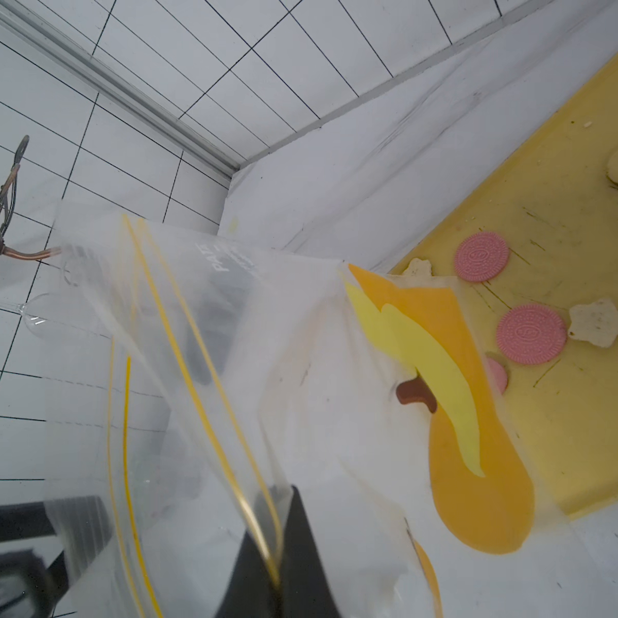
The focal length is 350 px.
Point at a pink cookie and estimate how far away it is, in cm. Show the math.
Location: (530, 336)
Opposite edges: (531, 304), (531, 364)
Apparent span = 364 − 304 = 60 px
Real span ≈ 4.1 cm
Depth = focal length × real span ÷ apparent span = 350 × 4.1 ÷ 60 = 23.9 cm
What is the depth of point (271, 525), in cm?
7.9
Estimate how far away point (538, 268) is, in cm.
26.3
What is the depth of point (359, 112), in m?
0.48
